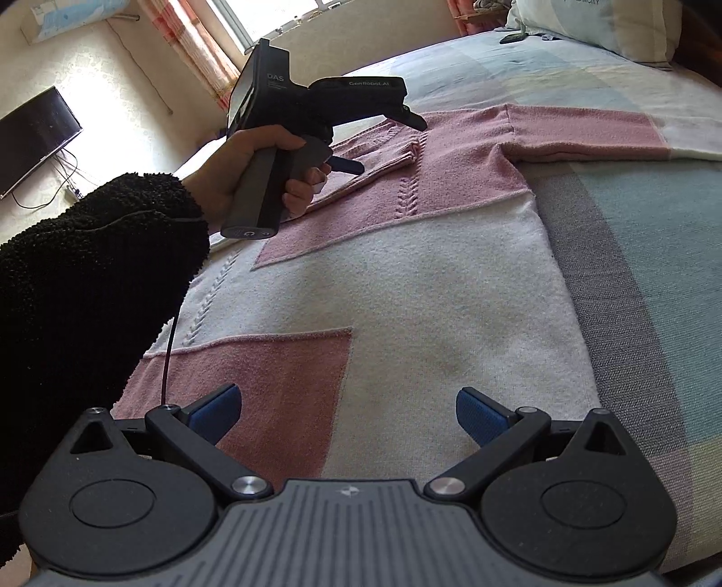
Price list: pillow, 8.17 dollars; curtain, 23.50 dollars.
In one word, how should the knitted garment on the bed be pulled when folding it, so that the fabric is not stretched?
Gently
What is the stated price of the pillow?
The stated price of the pillow is 8.17 dollars.
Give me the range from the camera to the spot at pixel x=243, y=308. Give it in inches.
Around 12.2in.
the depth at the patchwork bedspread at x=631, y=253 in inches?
Roughly 6.4in from the viewpoint.
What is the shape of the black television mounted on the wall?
The television is rectangular.
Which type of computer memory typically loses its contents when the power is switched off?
Random-access memory (RAM)
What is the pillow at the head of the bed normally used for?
It is normally used to support the head while resting or sleeping.
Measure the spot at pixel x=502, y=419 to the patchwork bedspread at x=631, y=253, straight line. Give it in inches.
~6.8in
